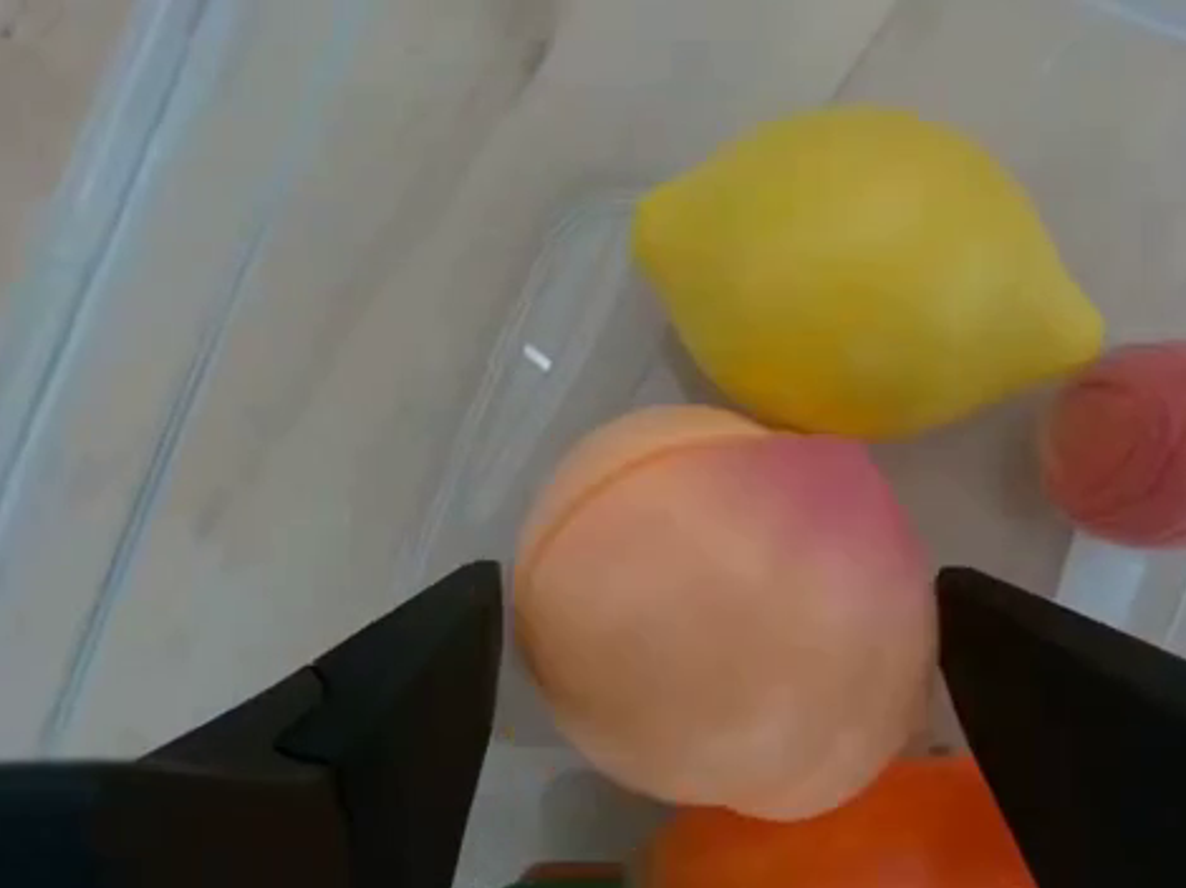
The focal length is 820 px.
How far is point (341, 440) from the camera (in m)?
0.139
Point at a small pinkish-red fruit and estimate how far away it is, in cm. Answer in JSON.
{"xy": [1174, 442], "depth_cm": 11.0}
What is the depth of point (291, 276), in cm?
14.1
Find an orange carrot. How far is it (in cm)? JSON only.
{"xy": [841, 846], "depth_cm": 9.7}
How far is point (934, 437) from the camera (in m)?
0.132
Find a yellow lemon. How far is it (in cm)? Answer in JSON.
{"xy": [864, 266], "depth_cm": 9.3}
